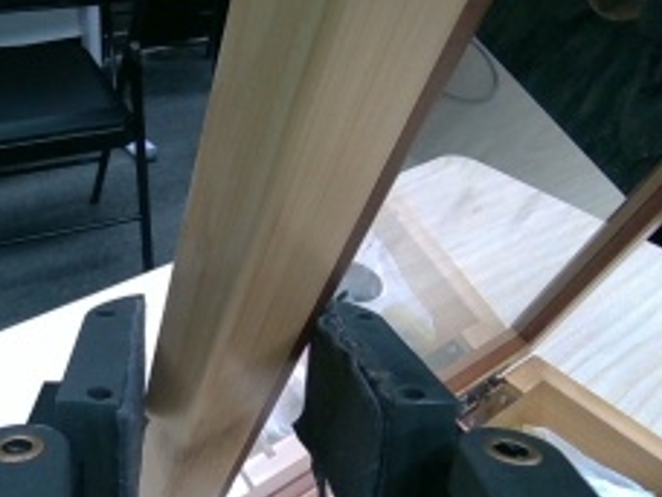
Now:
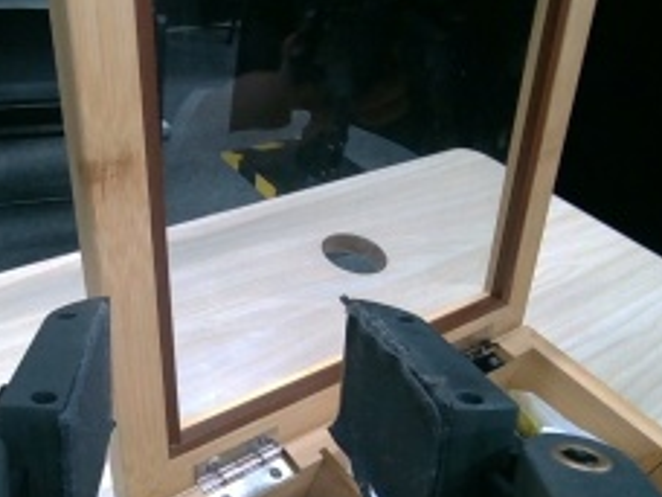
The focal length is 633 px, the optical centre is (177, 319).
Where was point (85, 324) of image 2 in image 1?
on the gripper
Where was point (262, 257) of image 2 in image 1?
hidden
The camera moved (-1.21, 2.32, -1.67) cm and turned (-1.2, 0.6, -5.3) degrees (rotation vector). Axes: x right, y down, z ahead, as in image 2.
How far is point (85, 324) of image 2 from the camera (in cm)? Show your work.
Same point in image 1: it moves with the camera, so can't triangulate
Depth by eye: about 9.6 cm
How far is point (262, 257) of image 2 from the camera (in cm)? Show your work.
Same point in image 1: hidden, so can't triangulate
Depth by eye: about 21.9 cm
